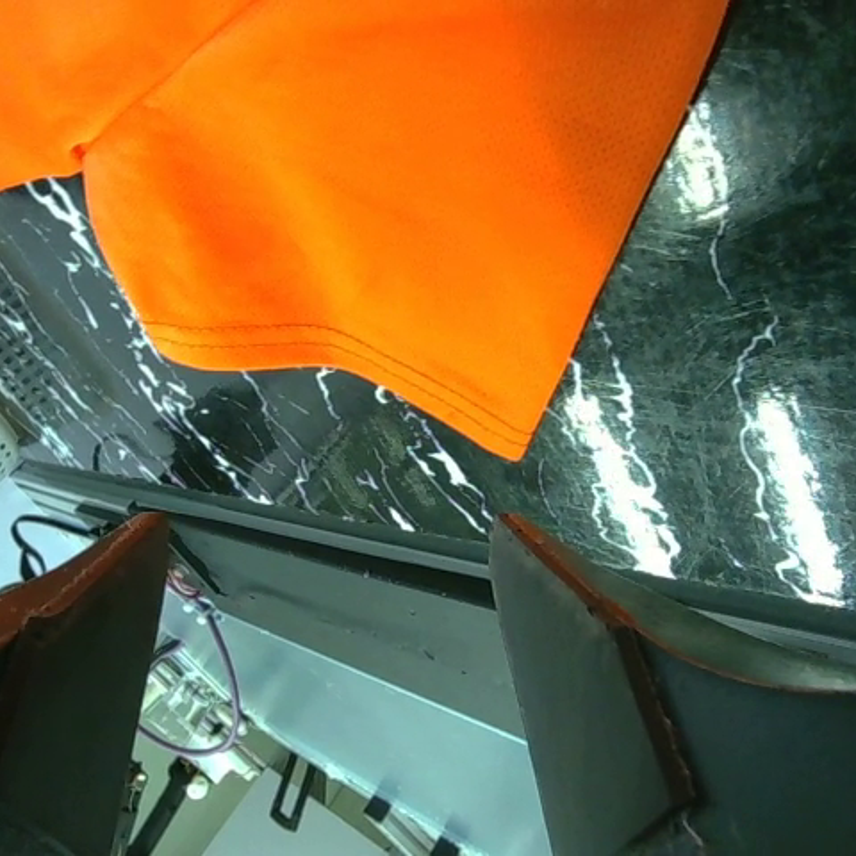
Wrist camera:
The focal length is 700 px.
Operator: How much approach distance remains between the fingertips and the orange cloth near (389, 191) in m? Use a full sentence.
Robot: To be level with the orange cloth near (389, 191), the gripper must still advance 0.066 m.
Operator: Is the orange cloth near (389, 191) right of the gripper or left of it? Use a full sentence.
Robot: To reach the orange cloth near (389, 191), the hand has to go right.
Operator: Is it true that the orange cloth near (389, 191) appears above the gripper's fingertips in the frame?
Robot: Yes.
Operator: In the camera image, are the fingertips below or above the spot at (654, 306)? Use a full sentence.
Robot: The fingertips appear below the spot at (654, 306) in the camera image.
